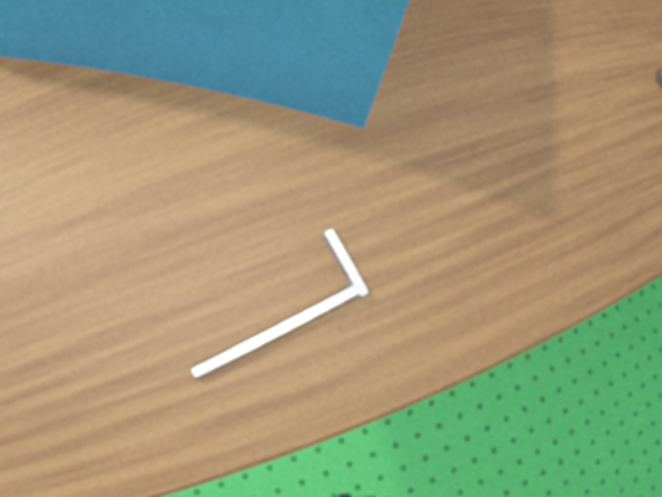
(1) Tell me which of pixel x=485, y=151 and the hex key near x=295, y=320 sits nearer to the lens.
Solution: The hex key near x=295, y=320
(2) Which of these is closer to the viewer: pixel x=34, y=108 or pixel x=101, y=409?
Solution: Pixel x=101, y=409
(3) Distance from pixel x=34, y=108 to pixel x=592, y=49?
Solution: Approx. 28.6 cm
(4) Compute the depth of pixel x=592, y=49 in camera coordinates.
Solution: Approx. 25.5 cm
